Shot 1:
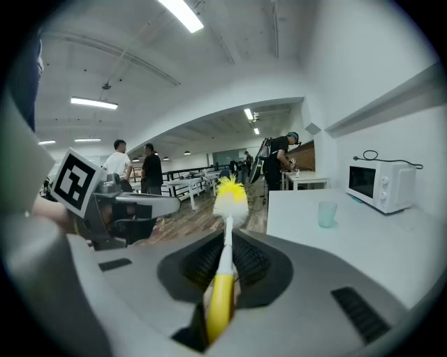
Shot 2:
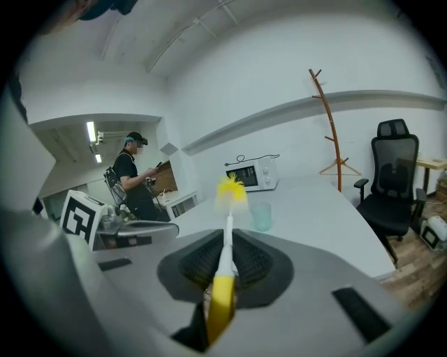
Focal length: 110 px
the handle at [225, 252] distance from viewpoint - 0.09 m.
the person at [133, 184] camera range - 0.92 m.
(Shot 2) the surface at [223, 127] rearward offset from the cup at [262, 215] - 0.88 m.
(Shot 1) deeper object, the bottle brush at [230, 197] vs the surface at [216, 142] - The surface at [216, 142].
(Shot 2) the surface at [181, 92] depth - 1.42 m.
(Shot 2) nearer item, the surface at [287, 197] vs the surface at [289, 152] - The surface at [287, 197].
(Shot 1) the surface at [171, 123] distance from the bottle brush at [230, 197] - 3.03 m.
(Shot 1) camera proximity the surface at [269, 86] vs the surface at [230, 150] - The surface at [269, 86].
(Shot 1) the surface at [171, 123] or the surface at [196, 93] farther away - The surface at [171, 123].
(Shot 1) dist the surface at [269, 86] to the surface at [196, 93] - 1.59 m.
